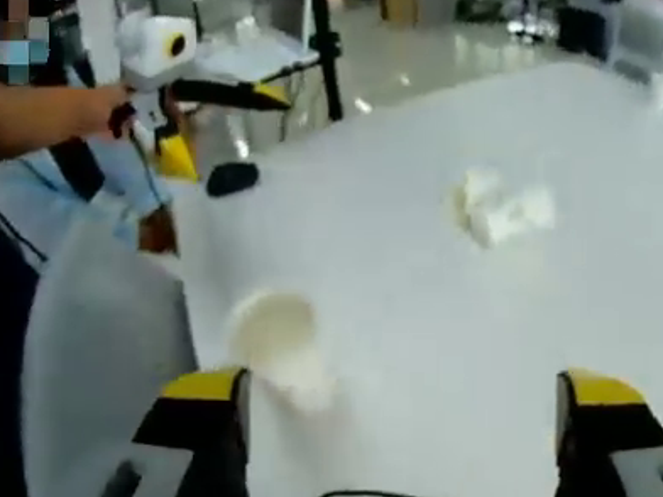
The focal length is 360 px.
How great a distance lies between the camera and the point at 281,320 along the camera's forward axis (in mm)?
258

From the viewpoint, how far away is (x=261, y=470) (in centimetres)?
26.9

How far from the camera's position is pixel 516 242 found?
0.394 meters

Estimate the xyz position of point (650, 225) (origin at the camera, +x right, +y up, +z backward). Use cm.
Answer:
(43.6, 2.2, -35.2)

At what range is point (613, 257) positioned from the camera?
338 mm

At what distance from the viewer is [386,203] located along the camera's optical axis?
0.492 meters

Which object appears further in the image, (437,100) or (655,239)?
(437,100)

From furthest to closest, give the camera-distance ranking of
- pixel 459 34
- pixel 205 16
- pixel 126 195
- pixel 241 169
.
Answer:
pixel 205 16 > pixel 459 34 > pixel 126 195 > pixel 241 169

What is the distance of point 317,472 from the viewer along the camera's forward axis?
0.262 metres

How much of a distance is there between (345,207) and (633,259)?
39.6 centimetres

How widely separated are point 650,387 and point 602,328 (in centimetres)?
8.6

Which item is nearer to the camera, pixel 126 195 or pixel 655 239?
pixel 655 239

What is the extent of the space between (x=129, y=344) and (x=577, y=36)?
475.0cm

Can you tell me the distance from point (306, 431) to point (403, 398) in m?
0.091

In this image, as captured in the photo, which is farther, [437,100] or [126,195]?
[126,195]

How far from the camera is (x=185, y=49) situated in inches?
11.98

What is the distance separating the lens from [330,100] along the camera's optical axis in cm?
79.2

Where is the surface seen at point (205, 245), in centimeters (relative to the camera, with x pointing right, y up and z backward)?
(-18.4, 0.1, -50.1)

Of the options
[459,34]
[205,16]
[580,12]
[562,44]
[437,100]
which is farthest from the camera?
[205,16]

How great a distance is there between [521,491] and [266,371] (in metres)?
0.219

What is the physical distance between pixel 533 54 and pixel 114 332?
4451mm

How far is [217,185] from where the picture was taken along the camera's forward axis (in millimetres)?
585

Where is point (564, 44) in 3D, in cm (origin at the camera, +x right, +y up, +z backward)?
(273.5, 248.0, -316.1)
